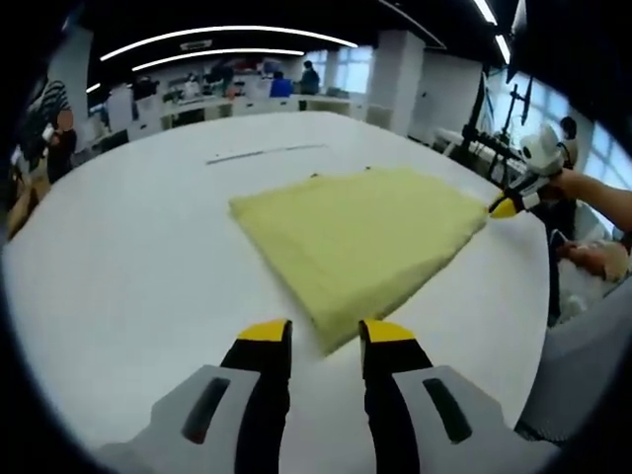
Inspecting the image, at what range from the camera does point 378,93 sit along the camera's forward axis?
11.831ft

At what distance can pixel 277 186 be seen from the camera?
11.56 inches

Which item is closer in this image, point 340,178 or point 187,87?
point 340,178

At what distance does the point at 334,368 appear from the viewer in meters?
0.116

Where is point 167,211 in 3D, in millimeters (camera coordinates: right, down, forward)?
(-209, -28, 220)

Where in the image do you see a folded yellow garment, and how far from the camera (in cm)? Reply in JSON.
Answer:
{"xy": [360, 231], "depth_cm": 22.4}

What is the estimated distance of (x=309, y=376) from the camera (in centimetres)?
11.0

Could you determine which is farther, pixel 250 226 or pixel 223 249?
pixel 250 226

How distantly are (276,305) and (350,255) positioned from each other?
8.3cm

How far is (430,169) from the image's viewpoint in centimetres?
46.3

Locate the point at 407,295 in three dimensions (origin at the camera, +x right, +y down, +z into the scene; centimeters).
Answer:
(7.2, 5.5, 16.7)

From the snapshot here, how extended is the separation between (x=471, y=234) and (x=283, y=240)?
26.0 centimetres

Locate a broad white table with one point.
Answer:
(118, 276)

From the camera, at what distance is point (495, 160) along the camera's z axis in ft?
4.001

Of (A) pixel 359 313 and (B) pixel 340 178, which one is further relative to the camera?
(B) pixel 340 178

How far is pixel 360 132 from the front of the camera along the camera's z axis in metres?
0.667

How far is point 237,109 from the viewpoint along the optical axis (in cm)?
180.8

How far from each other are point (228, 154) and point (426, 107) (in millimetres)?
4972

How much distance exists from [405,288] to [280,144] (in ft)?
1.380
